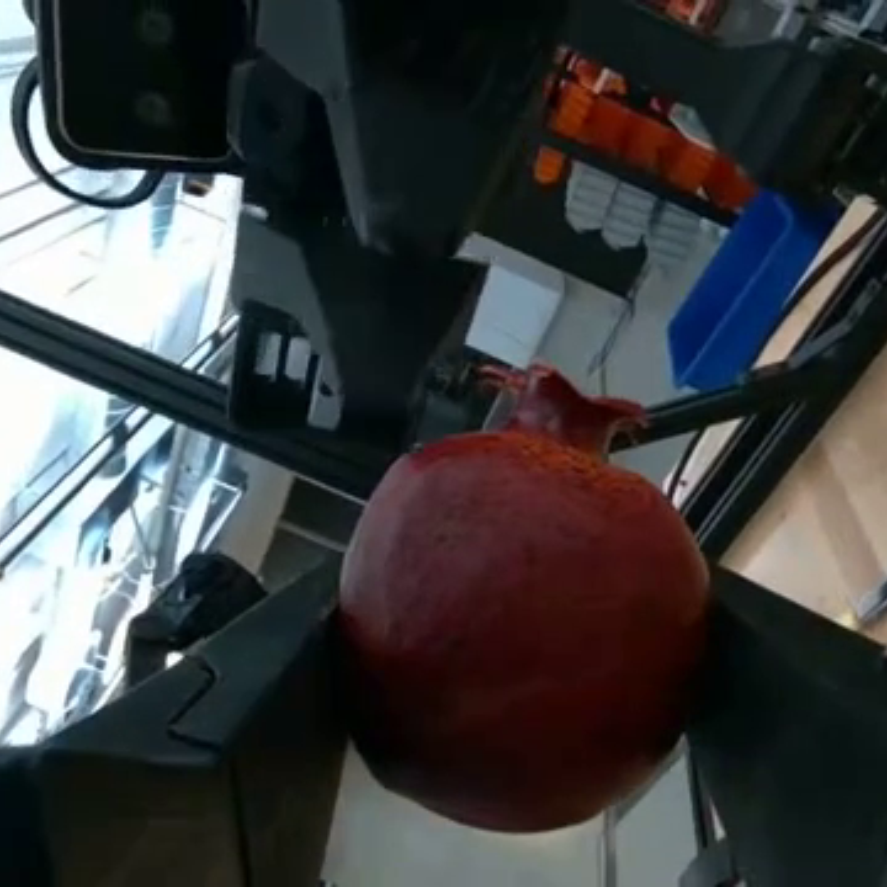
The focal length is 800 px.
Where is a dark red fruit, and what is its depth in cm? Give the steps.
Pixel: (528, 634)
Edges: (346, 555), (704, 645)
Span in pixels = sqrt((704 - 346)^2 + (645 - 555)^2) = 369 px
True span ≈ 3.9 cm
Distance from the camera = focal length * true span / span in pixels = 800 * 3.9 / 369 = 8.5 cm
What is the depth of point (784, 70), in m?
0.452
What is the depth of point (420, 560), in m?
0.082
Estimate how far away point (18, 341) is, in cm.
64.4
